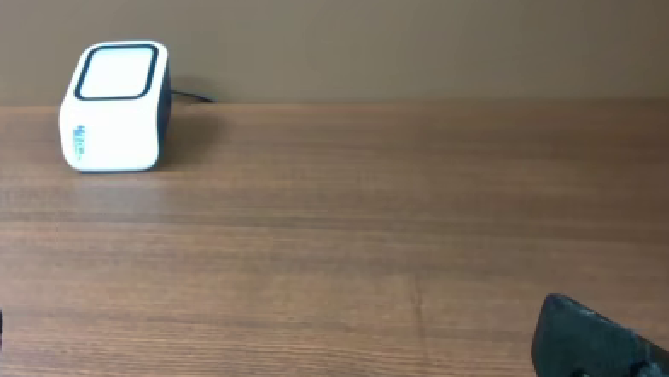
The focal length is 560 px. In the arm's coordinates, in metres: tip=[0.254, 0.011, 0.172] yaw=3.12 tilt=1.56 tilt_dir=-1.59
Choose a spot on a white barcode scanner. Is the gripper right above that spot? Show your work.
White barcode scanner: pixel (115, 108)
Spot straight below the gripper: below the image
Gap right in the image ~ -0.143 m
Gap up in the image ~ 0.377 m
Image right, in the arm's axes = (cos(yaw), sin(yaw)) = (cos(3.12), sin(3.12)) = (-1.000, 0.022)
Image up, in the arm's axes = (-sin(yaw), cos(yaw)) = (-0.022, -1.000)
Move = gap right * image right + gap up * image up = -0.143 * (-1.000, 0.022) + 0.377 * (-0.022, -1.000) = (0.135, -0.380) m
Target = tip + move = (0.254, 0.011) + (0.135, -0.380) = (0.389, -0.369) m
Distance to move = sqrt(0.135**2 + (-0.380)**2) = 0.403 m
Lined up (within 0.02 m)? 0.403 >= 0.02, so no
